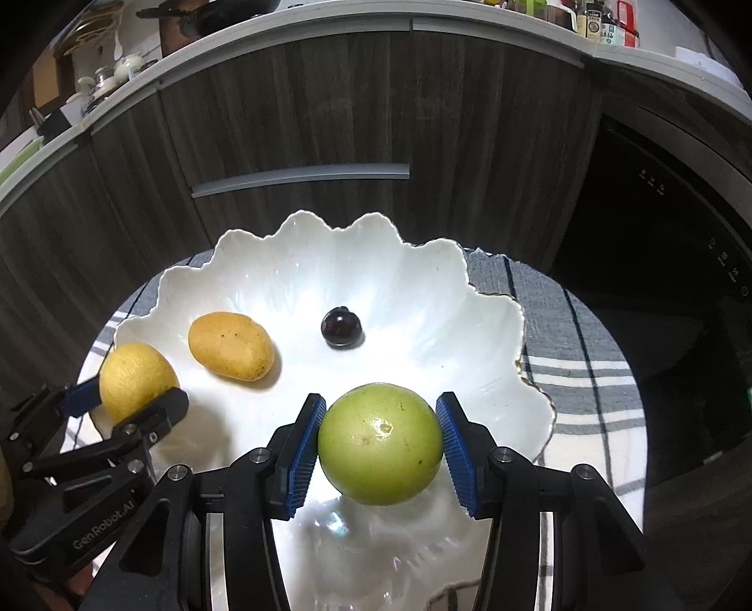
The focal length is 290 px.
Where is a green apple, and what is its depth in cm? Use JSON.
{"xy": [380, 444], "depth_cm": 8.7}
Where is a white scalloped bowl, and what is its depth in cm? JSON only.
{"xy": [494, 301], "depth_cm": 15.8}
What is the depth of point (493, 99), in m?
0.412
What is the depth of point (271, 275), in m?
0.225
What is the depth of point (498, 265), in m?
0.277
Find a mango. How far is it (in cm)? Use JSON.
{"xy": [231, 347], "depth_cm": 17.8}
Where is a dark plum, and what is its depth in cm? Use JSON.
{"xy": [341, 326], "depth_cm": 20.1}
